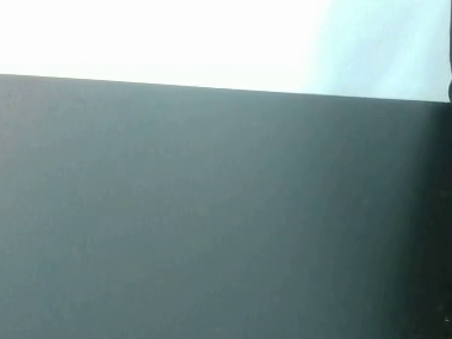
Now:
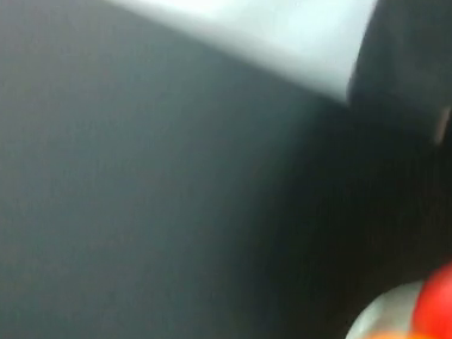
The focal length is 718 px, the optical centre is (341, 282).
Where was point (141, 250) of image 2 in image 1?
[284, 297]
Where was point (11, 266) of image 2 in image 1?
out of view
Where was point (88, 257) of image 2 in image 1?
[235, 315]
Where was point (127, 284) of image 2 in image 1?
[278, 331]
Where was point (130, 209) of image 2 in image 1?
[266, 265]
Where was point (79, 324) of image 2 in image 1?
out of view
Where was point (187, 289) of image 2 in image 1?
[340, 322]
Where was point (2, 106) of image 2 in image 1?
[130, 212]
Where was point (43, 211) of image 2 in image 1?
[183, 287]
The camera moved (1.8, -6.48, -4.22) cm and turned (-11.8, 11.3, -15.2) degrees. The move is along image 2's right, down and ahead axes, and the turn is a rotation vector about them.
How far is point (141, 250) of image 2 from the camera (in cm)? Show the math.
Match in image 1: (284, 297)
Lens distortion: small
With the camera's turn undone = (284, 297) rotated by (11.8, -11.3, 15.2) degrees = (154, 111)
Disparity in y = 111 - 250 = -139 px
Pixels from centre = 111 - 282 = -171 px
Depth = (focal length * move down - pixels from centre * move ahead) / disparity = (718 * (-6.48) - (-171) * (-4.22)) / (-139) = (-4652.64 - 721.62) / (-139) = -5374.26 / (-139) = 38.7 cm
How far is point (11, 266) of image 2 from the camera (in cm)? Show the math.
Match in image 1: out of view, so can't triangulate
Depth by eye ≈ 36.1 cm
